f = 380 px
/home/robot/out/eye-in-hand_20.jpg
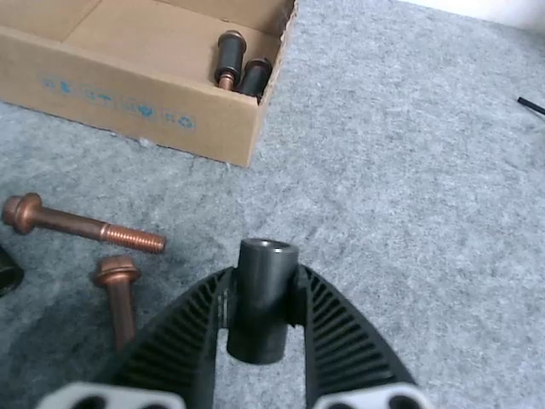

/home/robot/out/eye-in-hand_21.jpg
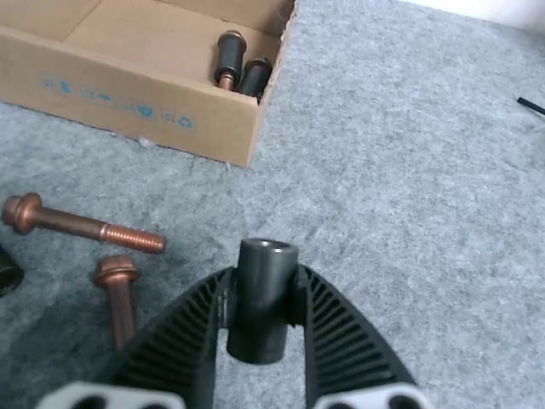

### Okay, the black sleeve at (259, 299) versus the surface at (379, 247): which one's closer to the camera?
the black sleeve at (259, 299)

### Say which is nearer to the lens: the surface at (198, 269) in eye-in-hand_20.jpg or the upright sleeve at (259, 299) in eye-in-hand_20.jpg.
the upright sleeve at (259, 299) in eye-in-hand_20.jpg

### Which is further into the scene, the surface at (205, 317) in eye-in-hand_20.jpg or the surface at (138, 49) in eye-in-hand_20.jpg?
the surface at (138, 49) in eye-in-hand_20.jpg

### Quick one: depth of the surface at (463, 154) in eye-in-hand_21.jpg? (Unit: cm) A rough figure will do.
around 28 centimetres

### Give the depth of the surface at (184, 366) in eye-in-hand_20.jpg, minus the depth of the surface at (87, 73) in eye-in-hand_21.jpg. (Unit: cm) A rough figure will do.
-11 centimetres

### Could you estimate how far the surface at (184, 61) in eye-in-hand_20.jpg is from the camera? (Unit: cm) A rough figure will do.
around 28 centimetres

